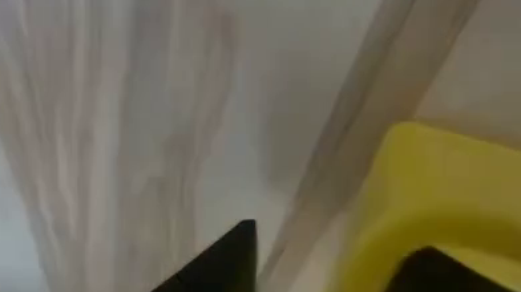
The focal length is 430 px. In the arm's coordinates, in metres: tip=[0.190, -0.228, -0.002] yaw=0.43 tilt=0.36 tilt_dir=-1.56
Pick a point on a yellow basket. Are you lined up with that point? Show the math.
Yellow basket: at (460, 194)
Going straight down, the gripper lands at: (314, 206)
Gap right in the image ≈ 0.026 m
Gap up in the image ≈ 0.031 m
Image right, in the arm's axes = (cos(yaw), sin(yaw)) = (cos(0.43), sin(0.43)) = (0.909, 0.417)
Image up, in the arm's axes = (-sin(yaw), cos(yaw)) = (-0.417, 0.909)
Move = gap right × image right + gap up × image up = 0.026 × (0.909, 0.417) + 0.031 × (-0.417, 0.909) = (0.011, 0.039) m
Goal = tip + move = (0.190, -0.228) + (0.011, 0.039) = (0.201, -0.189) m
Distance to move = √(0.011² + 0.039²) = 0.041 m
Lined up (within 0.02 m)? 0.041 ≥ 0.02, so no
